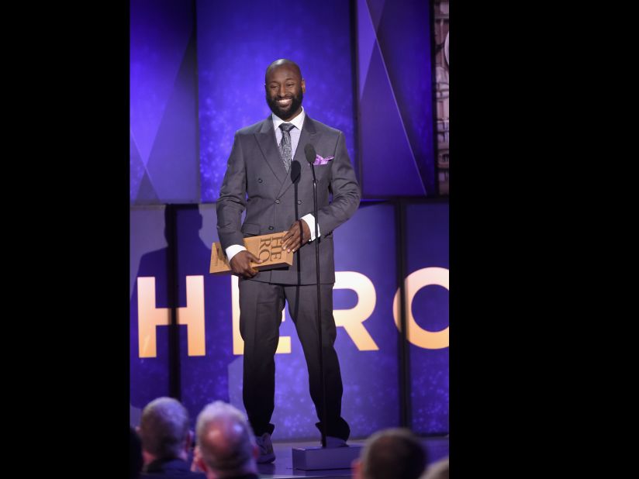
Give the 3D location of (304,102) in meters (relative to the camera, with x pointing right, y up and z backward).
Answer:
(-0.09, 0.81, -11.01)

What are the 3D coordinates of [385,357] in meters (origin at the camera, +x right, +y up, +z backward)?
(0.39, -0.70, -10.92)

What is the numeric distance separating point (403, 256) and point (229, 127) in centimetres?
129

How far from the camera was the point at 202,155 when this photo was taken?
1091 centimetres

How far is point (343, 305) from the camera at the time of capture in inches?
429

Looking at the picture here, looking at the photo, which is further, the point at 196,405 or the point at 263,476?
the point at 196,405

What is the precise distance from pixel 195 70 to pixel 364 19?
1.05 meters

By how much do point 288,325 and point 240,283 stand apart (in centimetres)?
198

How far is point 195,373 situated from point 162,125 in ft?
4.81

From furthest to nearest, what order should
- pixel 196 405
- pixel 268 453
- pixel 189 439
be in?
pixel 196 405, pixel 268 453, pixel 189 439

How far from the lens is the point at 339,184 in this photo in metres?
8.91

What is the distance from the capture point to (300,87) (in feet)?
29.4

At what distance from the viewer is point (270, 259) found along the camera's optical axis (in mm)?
8513

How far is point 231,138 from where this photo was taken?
10.9 meters

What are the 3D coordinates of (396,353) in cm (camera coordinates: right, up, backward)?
(46, -67, -1095)

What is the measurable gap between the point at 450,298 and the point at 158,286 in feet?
14.1

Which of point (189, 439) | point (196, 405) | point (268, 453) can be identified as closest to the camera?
point (189, 439)

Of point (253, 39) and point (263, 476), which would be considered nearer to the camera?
point (263, 476)

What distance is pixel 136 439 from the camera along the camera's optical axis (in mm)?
6686

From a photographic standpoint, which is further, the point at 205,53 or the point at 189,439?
the point at 205,53

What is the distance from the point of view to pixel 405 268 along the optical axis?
11025 mm

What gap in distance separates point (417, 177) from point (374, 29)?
0.91m

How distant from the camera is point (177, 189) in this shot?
10.9 m
